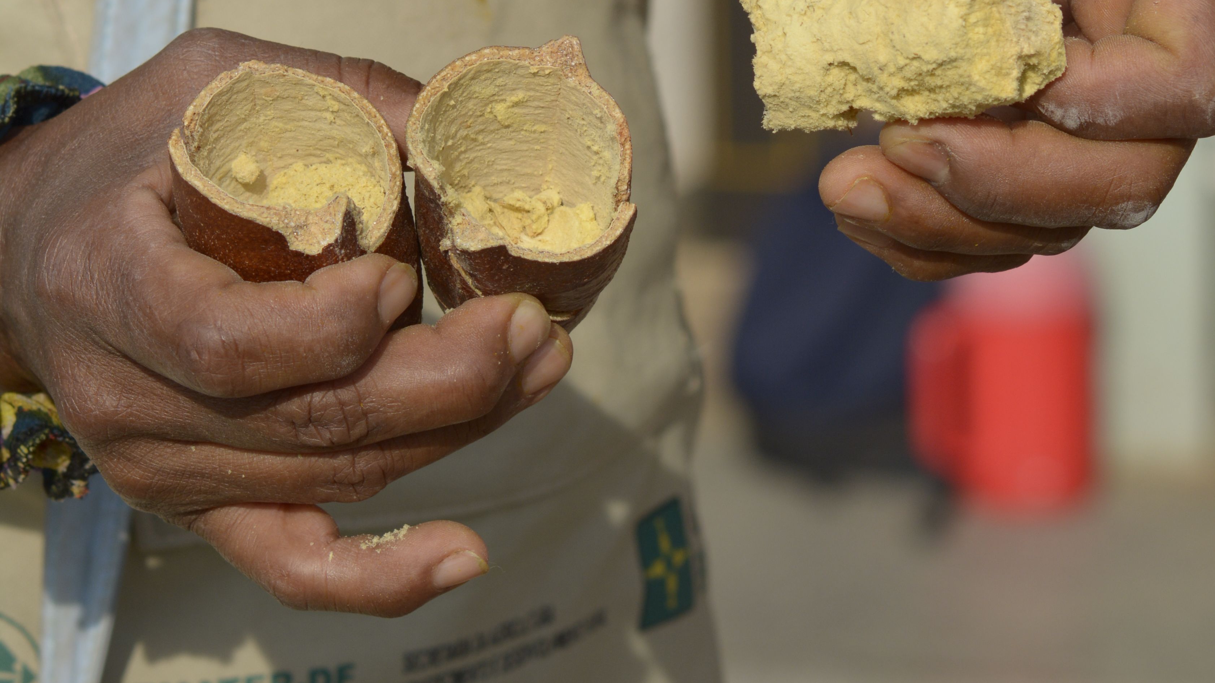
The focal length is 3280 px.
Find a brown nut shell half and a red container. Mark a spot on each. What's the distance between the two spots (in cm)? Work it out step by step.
Brown nut shell half: at (520, 179), depth ≈ 74.4 cm
Red container: at (1007, 384), depth ≈ 181.3 cm
Offset in the image plane ≈ 27.0 cm
Depth offset = 181.3 − 74.4 = 106.9 cm
Straight-line distance = √(offset in the image plane² + depth offset²) = √(27.0² + 106.9²) = 110.3 cm
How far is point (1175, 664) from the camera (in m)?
1.627
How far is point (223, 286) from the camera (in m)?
0.659
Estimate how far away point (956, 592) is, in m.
1.746
